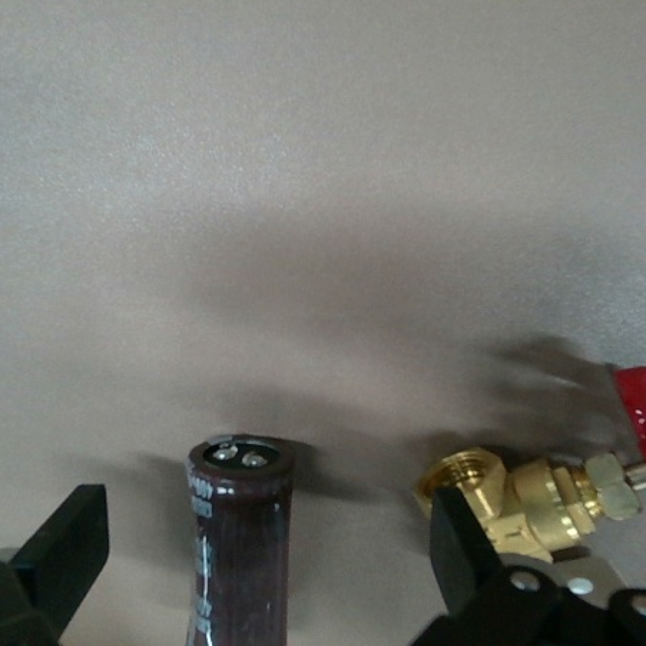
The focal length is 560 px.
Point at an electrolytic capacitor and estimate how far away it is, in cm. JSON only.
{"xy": [241, 530], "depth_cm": 13.8}
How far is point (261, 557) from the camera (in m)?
0.14
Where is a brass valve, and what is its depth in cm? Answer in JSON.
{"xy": [529, 490], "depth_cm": 14.3}
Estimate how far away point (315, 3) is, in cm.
14.8
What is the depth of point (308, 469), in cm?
16.7
